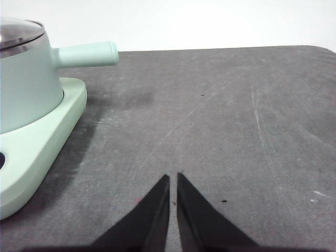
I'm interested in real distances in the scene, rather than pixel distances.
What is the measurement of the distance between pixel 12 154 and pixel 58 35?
55.5 centimetres

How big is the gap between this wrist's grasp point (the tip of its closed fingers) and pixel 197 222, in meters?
0.05

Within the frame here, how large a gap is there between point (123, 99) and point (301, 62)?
1.504ft

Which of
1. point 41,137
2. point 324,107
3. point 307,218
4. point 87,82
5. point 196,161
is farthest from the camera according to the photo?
point 87,82

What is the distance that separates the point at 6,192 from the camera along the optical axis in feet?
0.67

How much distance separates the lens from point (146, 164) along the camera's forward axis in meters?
0.30

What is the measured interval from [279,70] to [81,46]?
0.44m

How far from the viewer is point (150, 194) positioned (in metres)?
0.10

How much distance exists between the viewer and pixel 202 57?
2.131 feet

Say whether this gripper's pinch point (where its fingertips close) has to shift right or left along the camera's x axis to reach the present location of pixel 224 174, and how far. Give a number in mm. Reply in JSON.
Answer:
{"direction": "right", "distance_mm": 62}

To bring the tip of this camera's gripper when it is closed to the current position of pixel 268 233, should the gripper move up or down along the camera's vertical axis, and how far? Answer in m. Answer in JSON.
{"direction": "down", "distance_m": 0.072}

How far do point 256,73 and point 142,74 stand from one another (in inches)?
10.41

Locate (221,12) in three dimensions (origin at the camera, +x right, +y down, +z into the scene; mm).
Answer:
(134, -310, 652)

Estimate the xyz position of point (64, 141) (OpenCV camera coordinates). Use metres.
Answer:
(-0.138, 0.020, 0.303)

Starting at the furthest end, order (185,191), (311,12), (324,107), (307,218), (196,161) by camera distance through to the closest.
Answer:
(311,12) > (324,107) > (196,161) > (307,218) > (185,191)

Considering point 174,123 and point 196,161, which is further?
point 174,123

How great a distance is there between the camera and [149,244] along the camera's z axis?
0.234ft

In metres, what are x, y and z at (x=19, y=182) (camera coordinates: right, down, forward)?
(-0.137, 0.051, 0.213)

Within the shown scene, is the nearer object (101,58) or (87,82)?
(101,58)

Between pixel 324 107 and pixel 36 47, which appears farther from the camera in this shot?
pixel 324 107

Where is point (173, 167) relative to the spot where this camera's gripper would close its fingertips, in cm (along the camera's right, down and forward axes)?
(0.0, 2.4, 17.6)

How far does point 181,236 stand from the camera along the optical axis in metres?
0.11

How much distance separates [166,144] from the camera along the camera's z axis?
0.34m

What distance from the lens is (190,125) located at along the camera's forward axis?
0.38 metres

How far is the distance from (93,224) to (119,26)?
0.58m

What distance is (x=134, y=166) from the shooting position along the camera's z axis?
0.30 meters

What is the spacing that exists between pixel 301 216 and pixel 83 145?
0.28 meters
